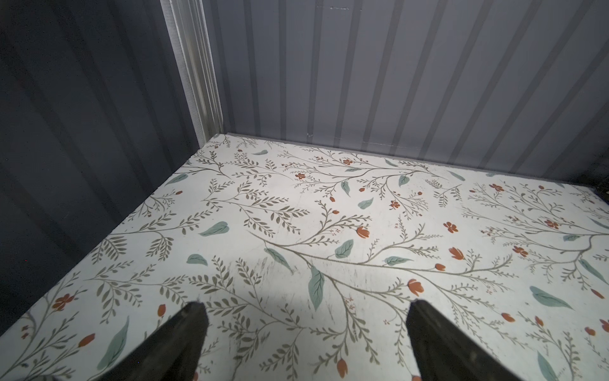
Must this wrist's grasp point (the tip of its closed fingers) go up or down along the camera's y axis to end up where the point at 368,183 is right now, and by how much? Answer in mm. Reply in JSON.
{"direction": "up", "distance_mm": 59}

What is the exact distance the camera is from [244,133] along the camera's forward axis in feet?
1.52

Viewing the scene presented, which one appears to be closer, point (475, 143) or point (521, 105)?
point (521, 105)

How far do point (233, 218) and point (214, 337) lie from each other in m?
0.12

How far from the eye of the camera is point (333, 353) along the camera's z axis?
0.546 feet

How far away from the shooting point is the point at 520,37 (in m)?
0.29

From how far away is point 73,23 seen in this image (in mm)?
220

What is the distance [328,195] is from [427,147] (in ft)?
0.80

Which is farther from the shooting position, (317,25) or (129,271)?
(317,25)

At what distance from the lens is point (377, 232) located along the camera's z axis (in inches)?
10.16

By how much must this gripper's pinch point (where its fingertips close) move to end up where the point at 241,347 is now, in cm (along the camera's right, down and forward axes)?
(-4.9, 6.5, 7.2)

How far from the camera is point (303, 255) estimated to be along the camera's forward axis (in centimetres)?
22.9

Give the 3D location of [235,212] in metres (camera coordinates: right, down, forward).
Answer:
(-0.086, 0.026, 0.271)

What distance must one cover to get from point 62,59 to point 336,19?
0.33 m

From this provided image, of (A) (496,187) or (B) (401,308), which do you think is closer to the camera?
(B) (401,308)

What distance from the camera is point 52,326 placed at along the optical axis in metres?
0.17

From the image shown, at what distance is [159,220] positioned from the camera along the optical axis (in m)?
0.26

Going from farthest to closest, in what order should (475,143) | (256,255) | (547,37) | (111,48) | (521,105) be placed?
(475,143), (521,105), (547,37), (111,48), (256,255)

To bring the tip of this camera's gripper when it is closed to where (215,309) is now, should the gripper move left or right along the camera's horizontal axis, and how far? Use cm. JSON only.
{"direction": "left", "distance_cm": 7.7}

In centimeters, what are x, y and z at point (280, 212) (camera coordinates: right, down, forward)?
(-3.0, 2.7, 27.3)

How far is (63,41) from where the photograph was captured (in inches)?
8.43

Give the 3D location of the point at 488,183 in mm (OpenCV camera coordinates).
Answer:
(299, -11, 346)

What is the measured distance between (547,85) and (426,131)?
0.16 m

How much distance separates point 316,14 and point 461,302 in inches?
15.31

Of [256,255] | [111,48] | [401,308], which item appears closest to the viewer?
[401,308]

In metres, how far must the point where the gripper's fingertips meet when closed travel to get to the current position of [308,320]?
0.10

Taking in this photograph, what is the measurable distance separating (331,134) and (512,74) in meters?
0.28
